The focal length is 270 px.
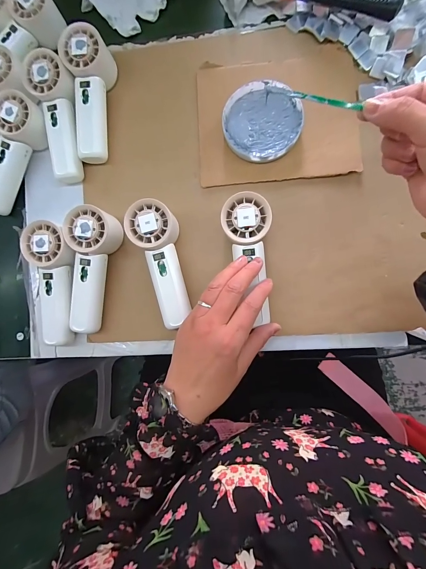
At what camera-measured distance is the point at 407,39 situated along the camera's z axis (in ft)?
1.065

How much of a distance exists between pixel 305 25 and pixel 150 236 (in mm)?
349

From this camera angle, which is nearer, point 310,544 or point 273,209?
point 310,544

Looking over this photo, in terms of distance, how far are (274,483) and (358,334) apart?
209 mm

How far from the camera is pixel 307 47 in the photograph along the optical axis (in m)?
0.360

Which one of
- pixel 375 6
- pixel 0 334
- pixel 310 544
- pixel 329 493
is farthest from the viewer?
pixel 0 334

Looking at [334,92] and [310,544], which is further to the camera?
[334,92]

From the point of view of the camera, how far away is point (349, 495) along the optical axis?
0.201 metres

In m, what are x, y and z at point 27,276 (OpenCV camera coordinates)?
(-0.267, -0.012, 0.394)

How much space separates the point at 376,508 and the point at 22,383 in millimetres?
731

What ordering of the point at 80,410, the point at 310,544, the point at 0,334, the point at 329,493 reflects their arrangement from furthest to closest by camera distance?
the point at 80,410 > the point at 0,334 > the point at 329,493 > the point at 310,544

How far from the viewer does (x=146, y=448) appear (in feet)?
0.884

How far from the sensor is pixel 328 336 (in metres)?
0.347

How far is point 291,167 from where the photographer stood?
1.158ft

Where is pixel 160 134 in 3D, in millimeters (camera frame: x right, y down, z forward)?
(-72, -207, 373)

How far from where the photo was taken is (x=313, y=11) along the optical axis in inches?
14.19

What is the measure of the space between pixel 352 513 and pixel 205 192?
0.349 meters

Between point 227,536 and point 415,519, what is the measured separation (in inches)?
4.74

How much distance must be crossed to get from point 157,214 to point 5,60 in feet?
0.967

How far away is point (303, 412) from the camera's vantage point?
0.362 metres

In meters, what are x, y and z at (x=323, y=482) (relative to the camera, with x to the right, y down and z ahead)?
(0.084, 0.149, 0.209)

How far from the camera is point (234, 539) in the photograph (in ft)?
0.574

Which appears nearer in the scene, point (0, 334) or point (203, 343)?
point (203, 343)
